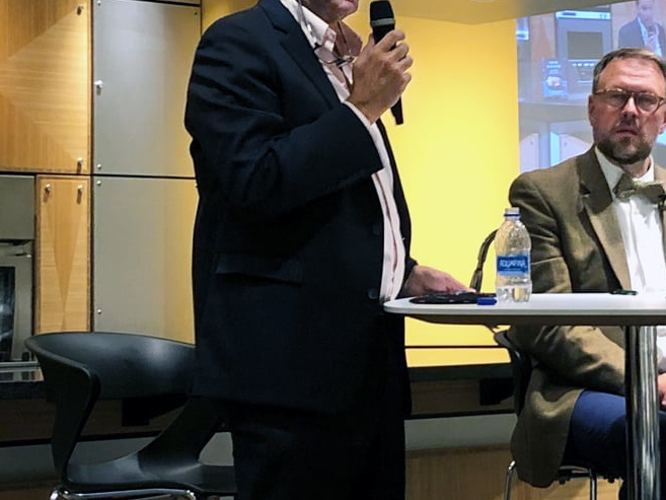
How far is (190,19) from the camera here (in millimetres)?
7029

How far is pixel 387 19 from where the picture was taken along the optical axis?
2.65m

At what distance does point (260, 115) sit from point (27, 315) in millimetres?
4241

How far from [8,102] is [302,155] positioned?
14.2ft

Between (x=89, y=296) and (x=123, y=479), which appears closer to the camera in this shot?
(x=123, y=479)

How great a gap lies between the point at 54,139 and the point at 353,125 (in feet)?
14.3

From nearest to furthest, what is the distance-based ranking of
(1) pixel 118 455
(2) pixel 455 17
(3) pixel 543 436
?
(3) pixel 543 436 < (1) pixel 118 455 < (2) pixel 455 17

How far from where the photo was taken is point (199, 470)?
12.4ft

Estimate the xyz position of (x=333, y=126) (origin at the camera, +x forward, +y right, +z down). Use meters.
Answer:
(2.52, 0.00, -0.19)

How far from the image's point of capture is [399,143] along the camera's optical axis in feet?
22.5

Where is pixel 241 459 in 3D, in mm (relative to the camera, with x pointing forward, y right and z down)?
(2622, -141, 323)

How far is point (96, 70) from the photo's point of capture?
6.81 m

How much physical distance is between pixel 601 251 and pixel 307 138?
118 centimetres

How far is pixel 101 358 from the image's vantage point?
151 inches

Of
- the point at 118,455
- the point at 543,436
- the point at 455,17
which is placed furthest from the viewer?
the point at 455,17

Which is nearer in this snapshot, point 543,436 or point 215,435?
point 543,436

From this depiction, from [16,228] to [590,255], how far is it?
355 centimetres

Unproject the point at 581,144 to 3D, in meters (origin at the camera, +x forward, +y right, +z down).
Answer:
(9.02, 1.32, -0.56)

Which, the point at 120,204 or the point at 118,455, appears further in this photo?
the point at 120,204

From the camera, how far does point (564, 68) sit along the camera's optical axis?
29.3 ft

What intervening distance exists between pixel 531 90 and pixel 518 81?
377 mm

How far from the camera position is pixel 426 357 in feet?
15.5

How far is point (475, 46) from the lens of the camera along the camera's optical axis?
7.09 metres
